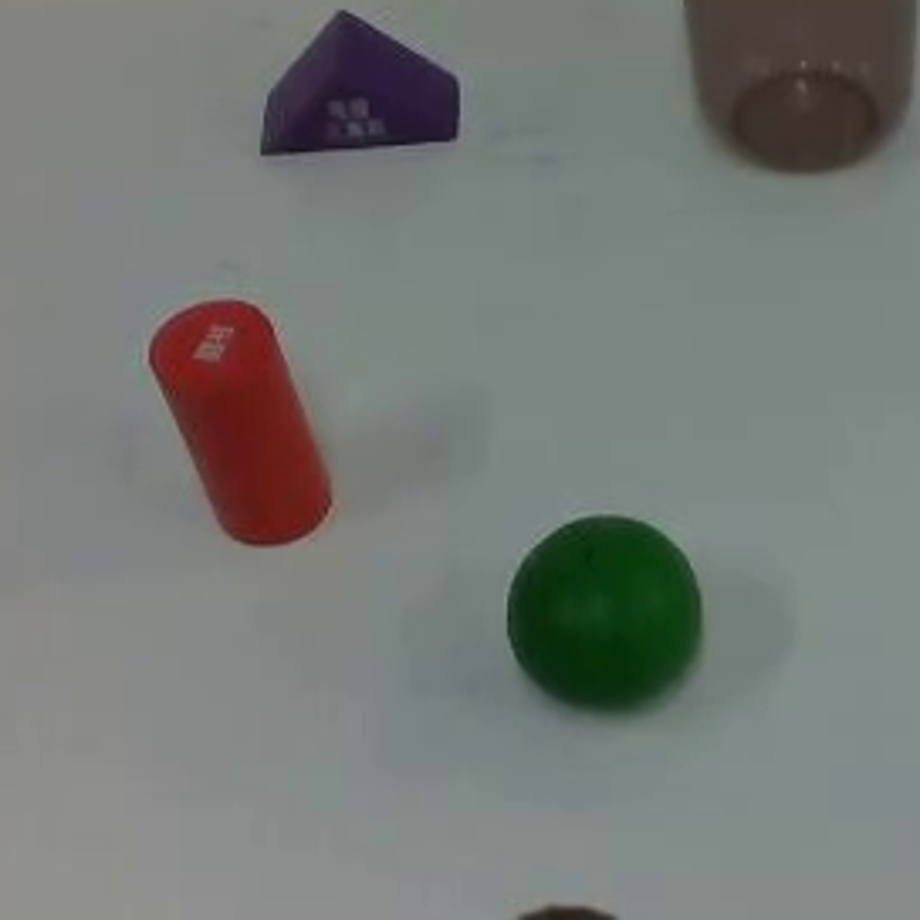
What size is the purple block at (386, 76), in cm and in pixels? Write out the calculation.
True size ≈ 5.2 cm
Opposite edges: (274, 85), (449, 72)
Size in pixels = sqrt((449 - 274)^2 + (85 - 72)^2) = 175 px
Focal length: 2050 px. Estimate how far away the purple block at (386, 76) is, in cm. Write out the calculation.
Depth = focal length * true size / size in pixels = 2050 * 5.2 / 175 = 60.9 cm
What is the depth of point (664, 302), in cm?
55.9
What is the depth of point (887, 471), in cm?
51.2
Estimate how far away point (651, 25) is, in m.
0.645
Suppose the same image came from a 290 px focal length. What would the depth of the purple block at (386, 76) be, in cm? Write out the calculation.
Depth = focal length * true size / size in pixels = 290 * 5.2 / 175 = 8.6 cm
